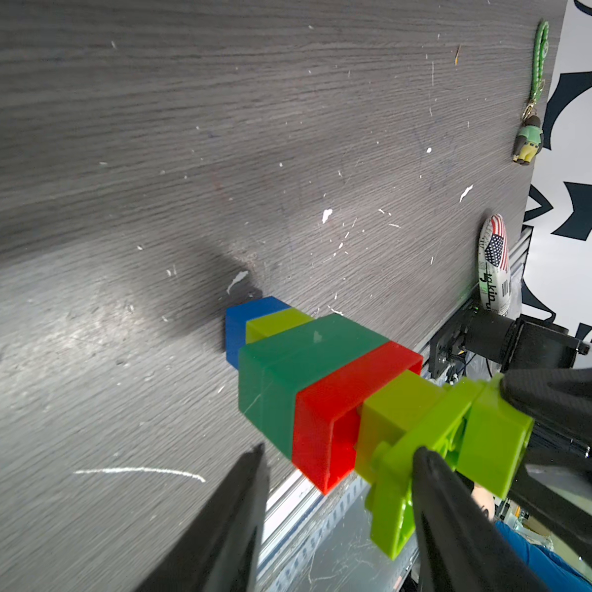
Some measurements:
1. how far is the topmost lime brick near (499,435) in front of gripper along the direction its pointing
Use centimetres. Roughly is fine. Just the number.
2
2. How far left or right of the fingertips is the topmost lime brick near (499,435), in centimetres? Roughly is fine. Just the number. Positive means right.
6
